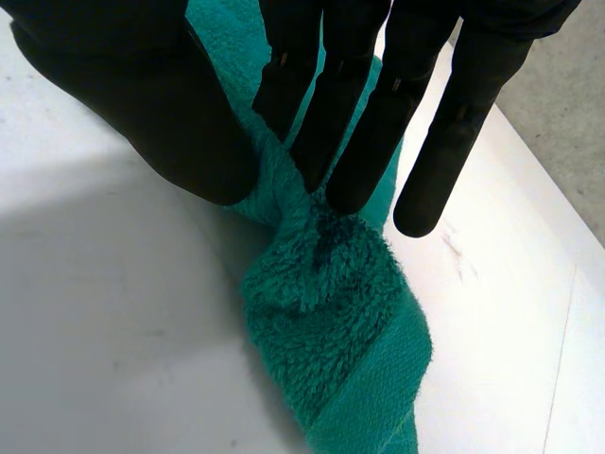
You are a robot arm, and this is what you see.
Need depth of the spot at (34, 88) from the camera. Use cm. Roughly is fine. 12 cm.
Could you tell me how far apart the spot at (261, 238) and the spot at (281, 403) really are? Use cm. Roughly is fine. 6 cm.
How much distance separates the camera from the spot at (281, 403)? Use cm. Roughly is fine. 12 cm.
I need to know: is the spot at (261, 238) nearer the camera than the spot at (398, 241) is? Yes.
